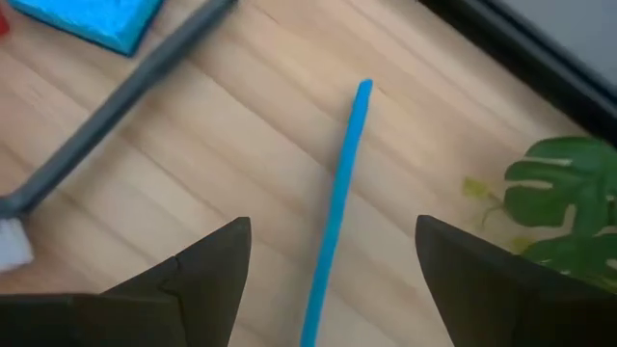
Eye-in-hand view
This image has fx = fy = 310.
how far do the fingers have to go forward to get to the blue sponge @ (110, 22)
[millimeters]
roughly 77 mm
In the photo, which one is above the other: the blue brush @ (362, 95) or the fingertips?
the blue brush @ (362, 95)
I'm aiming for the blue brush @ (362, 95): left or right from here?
right
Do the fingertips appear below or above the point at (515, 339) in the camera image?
above
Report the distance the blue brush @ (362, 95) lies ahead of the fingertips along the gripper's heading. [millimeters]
roughly 81 mm
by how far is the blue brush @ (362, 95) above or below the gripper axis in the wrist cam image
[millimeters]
up 36 mm
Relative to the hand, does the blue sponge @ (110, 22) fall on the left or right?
left
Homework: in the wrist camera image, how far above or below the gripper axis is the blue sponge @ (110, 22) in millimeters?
up 73 mm
